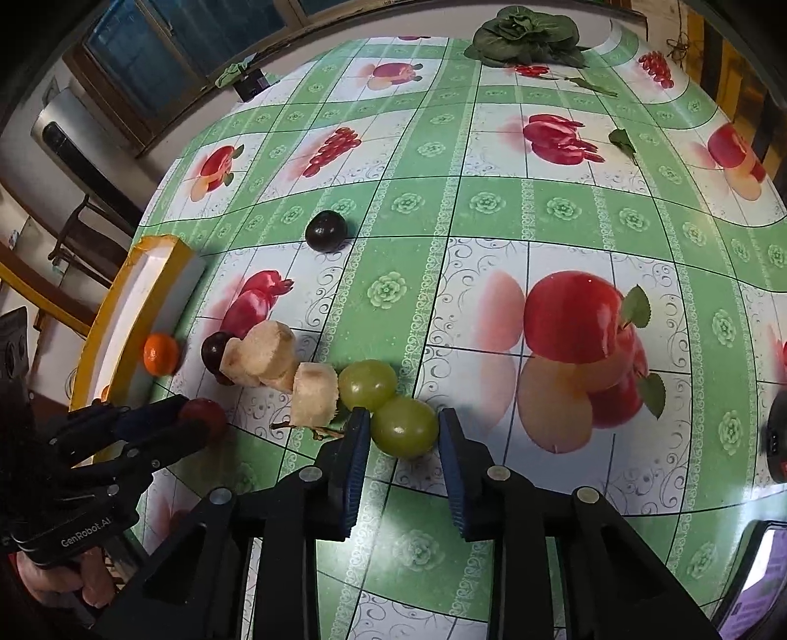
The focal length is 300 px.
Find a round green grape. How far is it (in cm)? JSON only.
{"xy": [406, 427], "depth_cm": 11.1}
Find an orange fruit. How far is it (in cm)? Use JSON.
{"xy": [162, 352], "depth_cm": 18.3}
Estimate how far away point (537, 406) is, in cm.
12.1
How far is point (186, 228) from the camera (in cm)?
29.2
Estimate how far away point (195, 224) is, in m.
0.291
